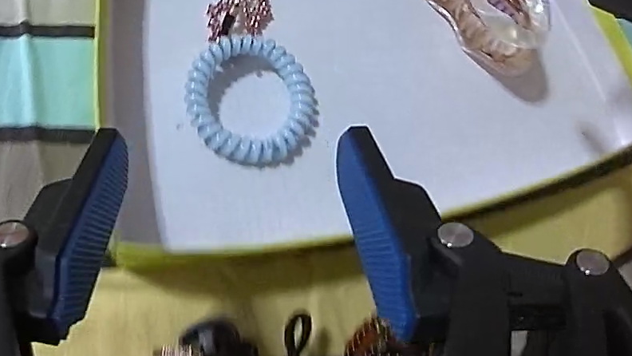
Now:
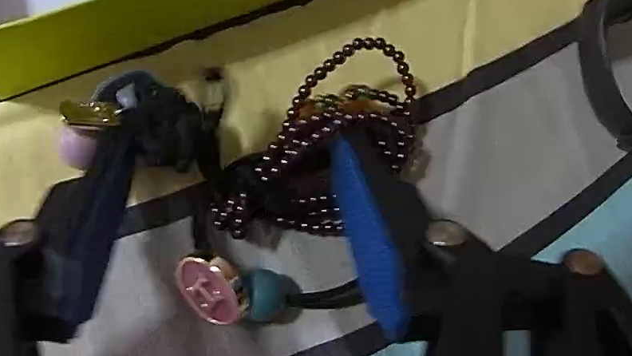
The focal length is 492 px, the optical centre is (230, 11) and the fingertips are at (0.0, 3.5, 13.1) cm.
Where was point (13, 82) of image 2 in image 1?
[140, 263]
